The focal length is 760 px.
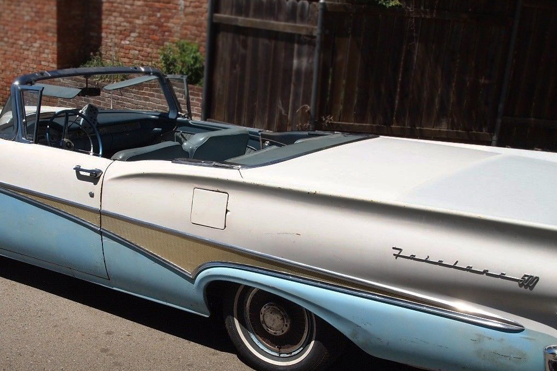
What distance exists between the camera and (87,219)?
456 centimetres

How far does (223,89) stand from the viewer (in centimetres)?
999

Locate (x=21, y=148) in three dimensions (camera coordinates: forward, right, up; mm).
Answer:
(4923, -1692, 243)

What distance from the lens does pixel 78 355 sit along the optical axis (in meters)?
4.38

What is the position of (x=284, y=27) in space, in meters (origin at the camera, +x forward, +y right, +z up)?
(9.23, 0.07, 1.91)

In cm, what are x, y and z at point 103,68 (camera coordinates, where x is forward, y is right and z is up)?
(567, -132, 88)

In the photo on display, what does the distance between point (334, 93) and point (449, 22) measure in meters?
1.52

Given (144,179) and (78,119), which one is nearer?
(144,179)

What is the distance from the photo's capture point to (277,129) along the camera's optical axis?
9.53 m

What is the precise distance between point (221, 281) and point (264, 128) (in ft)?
18.5

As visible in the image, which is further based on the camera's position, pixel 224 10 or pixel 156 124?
pixel 224 10

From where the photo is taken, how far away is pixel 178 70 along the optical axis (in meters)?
11.5

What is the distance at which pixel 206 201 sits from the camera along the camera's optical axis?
4.11 metres

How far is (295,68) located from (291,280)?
570 centimetres

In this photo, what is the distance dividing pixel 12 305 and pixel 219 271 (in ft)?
5.86

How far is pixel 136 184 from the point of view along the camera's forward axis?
14.3 feet

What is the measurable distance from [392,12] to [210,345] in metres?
5.49

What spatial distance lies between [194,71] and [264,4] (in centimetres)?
234

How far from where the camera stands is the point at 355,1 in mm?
8934

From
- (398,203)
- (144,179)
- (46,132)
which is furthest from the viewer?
(46,132)

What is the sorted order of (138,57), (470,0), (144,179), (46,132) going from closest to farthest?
(144,179), (46,132), (470,0), (138,57)

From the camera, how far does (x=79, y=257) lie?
4.68 m
